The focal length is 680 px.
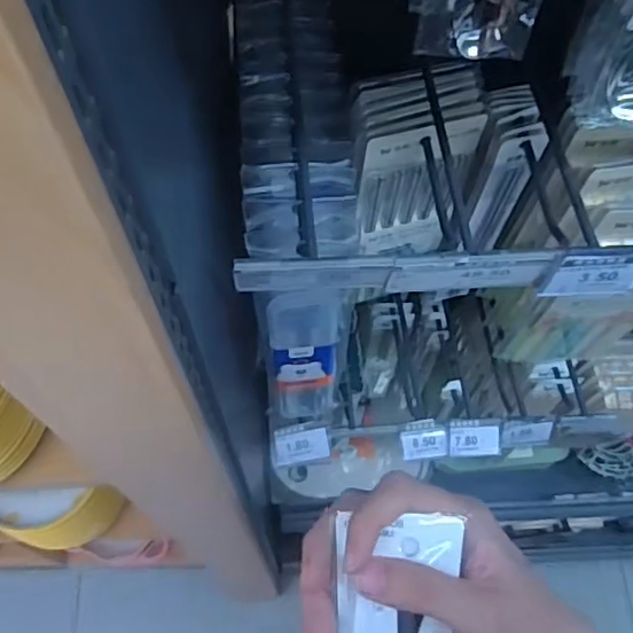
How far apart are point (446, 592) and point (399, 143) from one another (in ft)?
1.143

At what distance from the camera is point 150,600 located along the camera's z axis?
147.4cm

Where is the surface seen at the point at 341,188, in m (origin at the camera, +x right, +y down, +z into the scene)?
(0.018, -0.100, 0.546)

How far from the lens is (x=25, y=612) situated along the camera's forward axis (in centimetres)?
148.0

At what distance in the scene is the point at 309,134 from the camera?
0.580 m

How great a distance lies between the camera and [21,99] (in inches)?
6.18

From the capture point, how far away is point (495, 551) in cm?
33.1

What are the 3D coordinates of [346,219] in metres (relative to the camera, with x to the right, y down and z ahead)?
(0.023, -0.076, 0.545)

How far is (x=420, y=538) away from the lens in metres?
0.328

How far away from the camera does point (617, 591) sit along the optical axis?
4.858 ft

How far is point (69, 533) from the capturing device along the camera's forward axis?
39.74 inches

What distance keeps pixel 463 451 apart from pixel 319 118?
38.4 cm

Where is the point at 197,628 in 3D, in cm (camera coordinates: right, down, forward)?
(-26.9, 70.2, 148.3)

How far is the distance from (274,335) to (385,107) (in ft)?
0.663

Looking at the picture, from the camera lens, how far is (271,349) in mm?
581

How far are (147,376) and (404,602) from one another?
0.526ft
